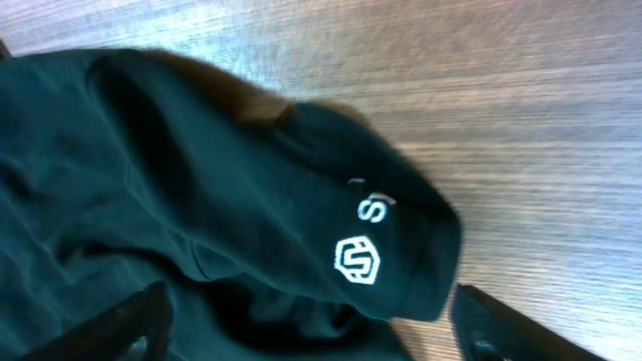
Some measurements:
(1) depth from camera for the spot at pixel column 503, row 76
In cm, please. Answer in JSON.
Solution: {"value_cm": 11.8}
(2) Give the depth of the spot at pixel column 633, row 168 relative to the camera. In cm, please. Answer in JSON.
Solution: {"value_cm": 11.4}
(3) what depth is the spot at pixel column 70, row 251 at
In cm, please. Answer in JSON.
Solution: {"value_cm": 19.9}
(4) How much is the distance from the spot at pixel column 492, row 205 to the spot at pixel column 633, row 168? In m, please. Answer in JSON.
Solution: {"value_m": 0.046}
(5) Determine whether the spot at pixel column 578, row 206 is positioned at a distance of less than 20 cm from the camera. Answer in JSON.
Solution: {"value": true}
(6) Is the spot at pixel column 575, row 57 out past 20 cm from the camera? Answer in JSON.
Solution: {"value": false}
